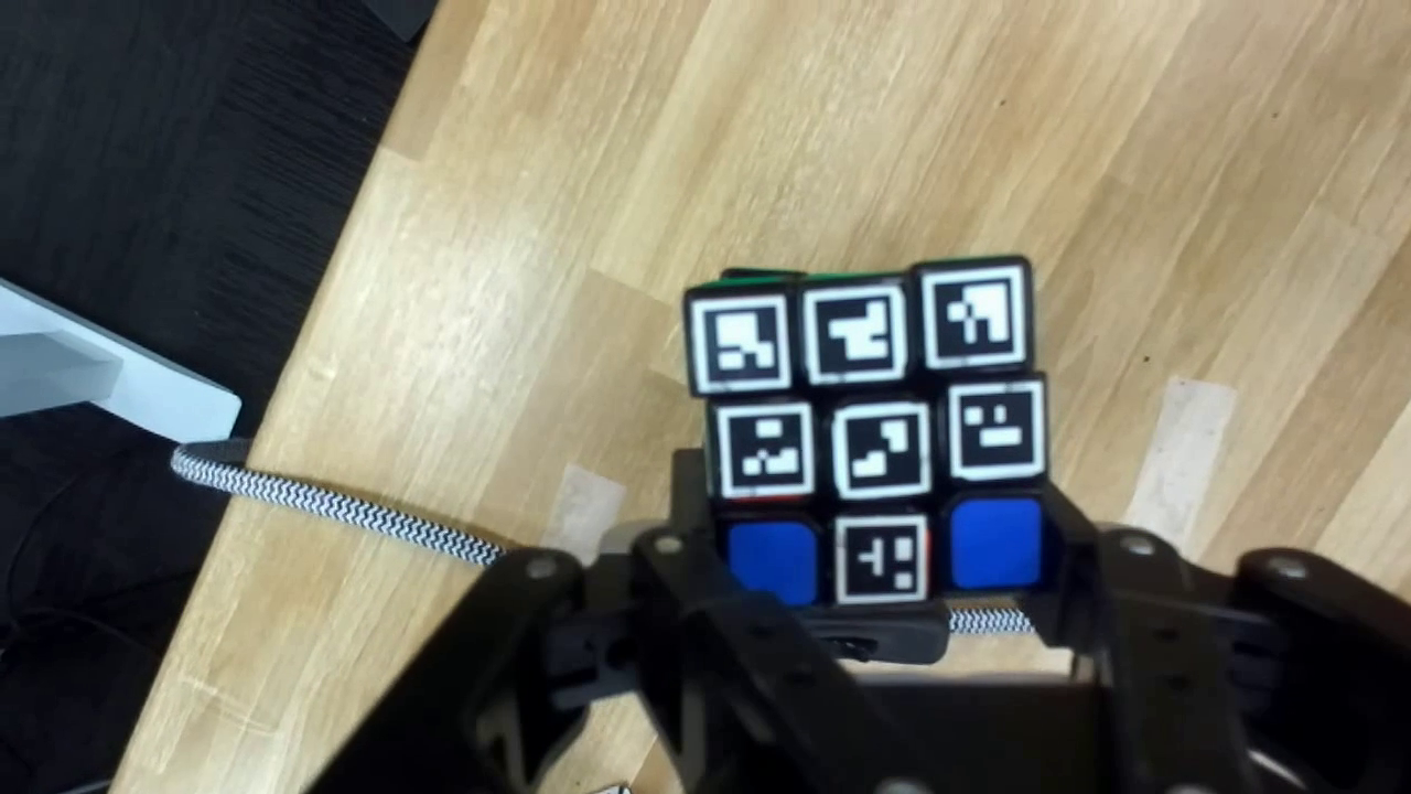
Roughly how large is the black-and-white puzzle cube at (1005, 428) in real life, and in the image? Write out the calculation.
Physical size ≈ 1.6 cm
Edge pixels: (947, 433), (1046, 426)
Size in pixels = √((1046 - 947)² + (433 - 426)²) = 99 px
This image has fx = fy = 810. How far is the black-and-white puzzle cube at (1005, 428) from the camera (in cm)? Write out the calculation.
Depth = focal length · physical size / size in pixels = 810 · 1.6 / 99 = 13.1 cm
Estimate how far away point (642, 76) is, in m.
0.22
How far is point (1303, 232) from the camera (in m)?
0.22
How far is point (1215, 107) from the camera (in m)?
0.21
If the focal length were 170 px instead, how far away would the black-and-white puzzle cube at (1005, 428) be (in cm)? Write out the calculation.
Depth = focal length · physical size / size in pixels = 170 · 1.6 / 99 = 2.7 cm
